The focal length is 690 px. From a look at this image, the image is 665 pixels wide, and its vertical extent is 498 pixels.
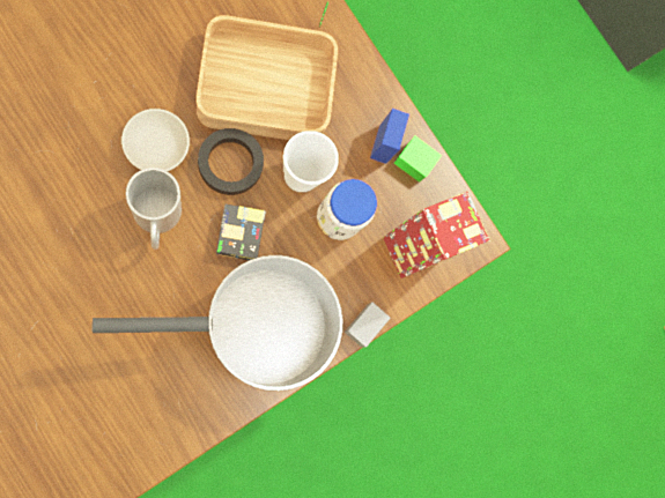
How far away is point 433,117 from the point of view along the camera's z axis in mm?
2180

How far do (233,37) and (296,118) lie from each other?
18.2 centimetres

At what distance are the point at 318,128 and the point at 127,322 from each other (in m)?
0.451

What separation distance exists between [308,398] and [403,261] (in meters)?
0.922

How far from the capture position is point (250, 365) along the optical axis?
111.5cm

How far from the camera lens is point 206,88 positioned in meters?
1.182

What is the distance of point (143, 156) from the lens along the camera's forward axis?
1.140m

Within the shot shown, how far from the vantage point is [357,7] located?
2196mm

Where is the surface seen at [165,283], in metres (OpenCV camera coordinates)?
(-0.273, 0.057, 1.115)

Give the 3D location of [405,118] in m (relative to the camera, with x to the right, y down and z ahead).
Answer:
(0.119, -0.215, 1.157)

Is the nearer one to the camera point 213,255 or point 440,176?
point 213,255

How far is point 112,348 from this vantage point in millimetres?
1081

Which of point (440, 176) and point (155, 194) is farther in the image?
point (440, 176)

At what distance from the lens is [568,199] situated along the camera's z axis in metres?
2.220

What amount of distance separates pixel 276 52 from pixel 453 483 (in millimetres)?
1357

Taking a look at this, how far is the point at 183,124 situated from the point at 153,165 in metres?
0.085

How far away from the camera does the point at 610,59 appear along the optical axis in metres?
2.333

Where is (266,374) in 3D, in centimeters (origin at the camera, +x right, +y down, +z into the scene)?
(-10.8, 20.6, 111.8)

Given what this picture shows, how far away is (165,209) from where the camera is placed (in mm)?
1132

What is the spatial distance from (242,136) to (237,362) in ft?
1.233
